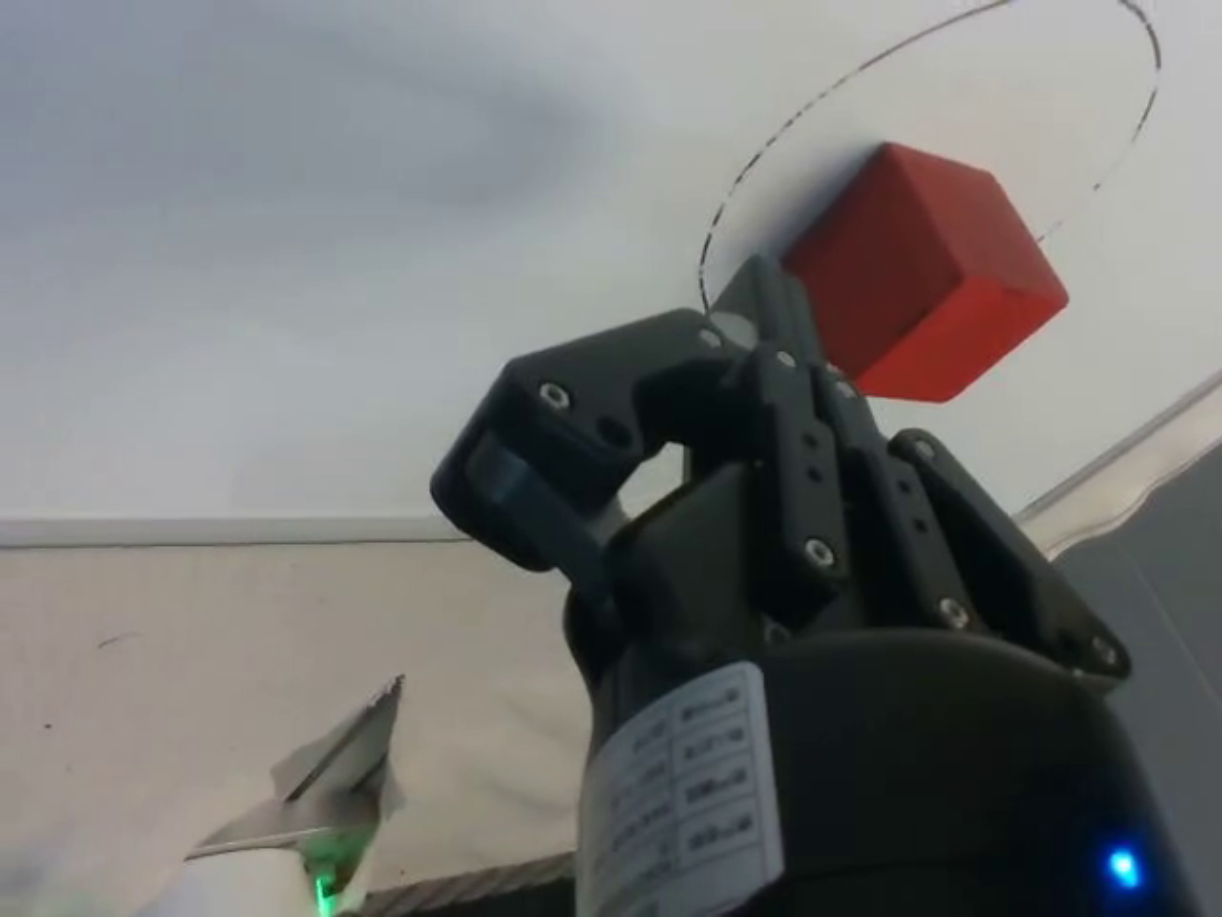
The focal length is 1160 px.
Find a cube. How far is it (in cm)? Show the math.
Location: (927, 279)
Edge pixels: (844, 184), (992, 366)
Size in the image = √((992 - 844)² + (366 - 184)²) = 235 px
Real size ≈ 6.8 cm
Depth = focal length · real size / size in the image = 1160 · 6.8 / 235 = 33.6 cm
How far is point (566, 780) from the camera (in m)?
0.82
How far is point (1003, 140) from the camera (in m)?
0.34
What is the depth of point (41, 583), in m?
0.39
